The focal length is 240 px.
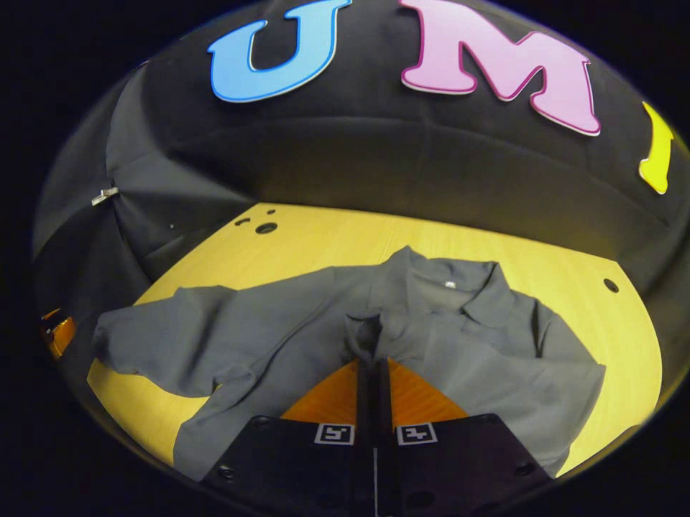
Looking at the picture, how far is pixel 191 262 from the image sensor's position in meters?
0.44

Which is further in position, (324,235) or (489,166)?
(324,235)

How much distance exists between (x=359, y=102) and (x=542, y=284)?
0.50 meters

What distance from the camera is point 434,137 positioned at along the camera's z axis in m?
0.33

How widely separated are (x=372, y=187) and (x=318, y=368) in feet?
1.33

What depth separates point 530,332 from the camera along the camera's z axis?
23.1 cm

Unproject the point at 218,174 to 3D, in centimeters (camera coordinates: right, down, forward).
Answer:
(-36.7, -27.2, 55.0)

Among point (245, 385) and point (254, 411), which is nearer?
point (254, 411)

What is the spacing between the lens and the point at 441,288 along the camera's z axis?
326mm

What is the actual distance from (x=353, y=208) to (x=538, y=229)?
0.46m

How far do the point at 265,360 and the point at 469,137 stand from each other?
47.7 cm

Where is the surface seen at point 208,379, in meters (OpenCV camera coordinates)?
(-0.162, 0.154, 0.198)

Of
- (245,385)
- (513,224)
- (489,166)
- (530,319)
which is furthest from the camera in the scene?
(513,224)

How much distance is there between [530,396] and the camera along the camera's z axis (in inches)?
5.91

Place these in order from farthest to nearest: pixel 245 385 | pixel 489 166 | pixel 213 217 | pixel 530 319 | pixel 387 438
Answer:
pixel 213 217, pixel 489 166, pixel 530 319, pixel 245 385, pixel 387 438

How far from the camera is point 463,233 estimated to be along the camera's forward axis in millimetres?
463

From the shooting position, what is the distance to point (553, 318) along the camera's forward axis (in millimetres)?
229

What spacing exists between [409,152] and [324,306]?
13.13 inches

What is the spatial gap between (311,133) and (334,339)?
41.3cm

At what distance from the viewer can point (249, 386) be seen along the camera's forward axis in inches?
7.77

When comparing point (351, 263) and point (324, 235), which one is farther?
point (324, 235)

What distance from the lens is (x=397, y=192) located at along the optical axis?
464mm

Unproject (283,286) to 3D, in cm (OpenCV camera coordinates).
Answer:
(-9.6, 4.8, 34.8)
